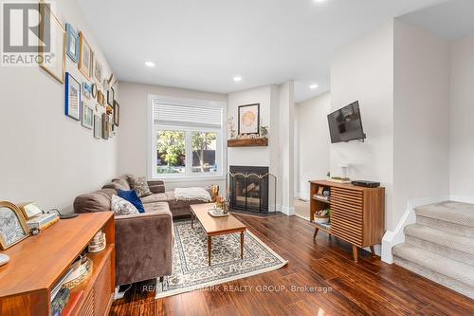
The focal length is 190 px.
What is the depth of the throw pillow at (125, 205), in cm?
190.9
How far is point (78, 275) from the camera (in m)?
1.076
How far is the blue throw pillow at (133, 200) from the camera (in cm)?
229.1
